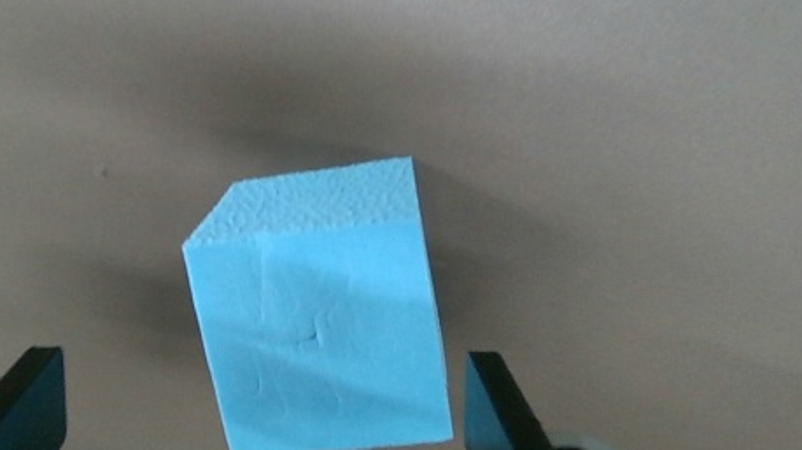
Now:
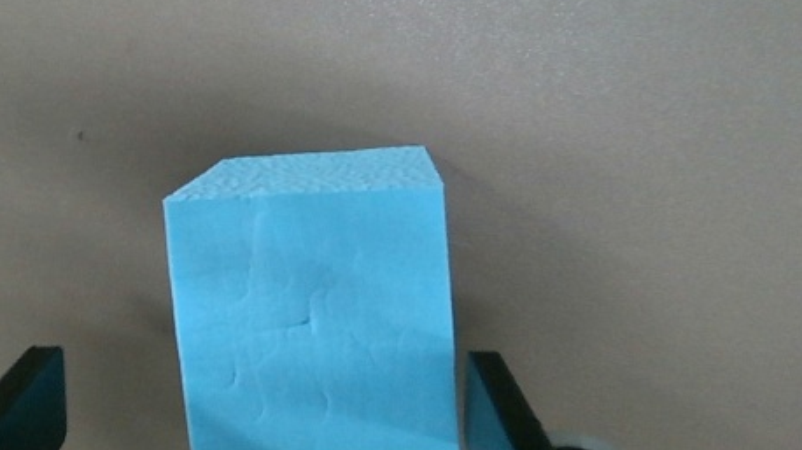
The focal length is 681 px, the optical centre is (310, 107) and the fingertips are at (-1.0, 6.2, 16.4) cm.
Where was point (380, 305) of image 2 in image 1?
[375, 320]
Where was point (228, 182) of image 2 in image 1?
[237, 219]
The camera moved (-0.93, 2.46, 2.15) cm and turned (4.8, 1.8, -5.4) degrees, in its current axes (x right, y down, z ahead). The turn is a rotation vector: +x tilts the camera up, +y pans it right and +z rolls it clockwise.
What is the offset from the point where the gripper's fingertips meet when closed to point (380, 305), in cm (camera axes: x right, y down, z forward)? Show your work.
In image 1: (375, 320)
Lens distortion: small
With the camera's turn undone = (375, 320) rotated by (-4.8, -1.8, 5.4) degrees = (332, 388)
Shift in y = 388 - 305 = 83 px
Pixels from centre = 388 - 107 = 281 px
Depth = (focal length * move down - pixels from centre * move ahead) / shift = (681 * 2.46 - 281 * 2.15) / 83 = (1675.26 - 604.15) / 83 = 1071.11 / 83 = 12.9 cm
Right of the camera = (x - centre x) * depth / focal length = (380 - 310) * 12.9 / 681 = 1.3 cm
Down from the camera = (y - centre y) * depth / focal length = (305 - 107) * 12.9 / 681 = 3.8 cm
From the fingertips = (right, down, depth) - fingertips = (1.3, 3.8, 12.9) - (-1.0, 6.2, 16.4) = (2.3, -2.4, -3.5) cm
Would the fingertips close on that exact spot? no
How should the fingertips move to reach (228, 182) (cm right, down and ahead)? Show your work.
In image 1: (237, 219)
Lens distortion: small
With the camera's turn undone = (237, 219) rotated by (-4.8, -1.8, 5.4) degrees = (201, 270)
Shift in y = 270 - 182 = 88 px
Pixels from centre = 270 - 107 = 163 px
Depth = (focal length * move down - pixels from centre * move ahead) / shift = (681 * 2.46 - 163 * 2.15) / 88 = (1675.26 - 350.45) / 88 = 1324.81 / 88 = 15.1 cm
Right of the camera = (x - centre x) * depth / focal length = (228 - 310) * 15.1 / 681 = -1.8 cm
Down from the camera = (y - centre y) * depth / focal length = (182 - 107) * 15.1 / 681 = 1.7 cm
From the fingertips = (right, down, depth) - fingertips = (-1.8, 1.7, 15.1) - (-1.0, 6.2, 16.4) = (-0.8, -4.5, -1.3) cm
Would the fingertips close on that exact spot? no
